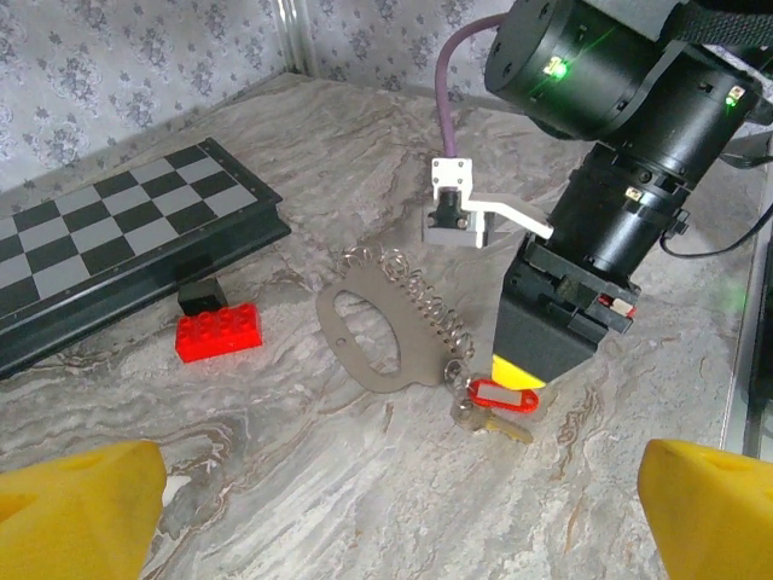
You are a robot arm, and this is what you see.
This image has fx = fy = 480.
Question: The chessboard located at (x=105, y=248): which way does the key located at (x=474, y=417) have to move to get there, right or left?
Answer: Left

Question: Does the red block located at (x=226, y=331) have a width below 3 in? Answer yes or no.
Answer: Yes

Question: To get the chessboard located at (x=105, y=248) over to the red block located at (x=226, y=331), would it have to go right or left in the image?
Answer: Right

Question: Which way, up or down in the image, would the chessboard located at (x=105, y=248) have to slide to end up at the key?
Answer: Down

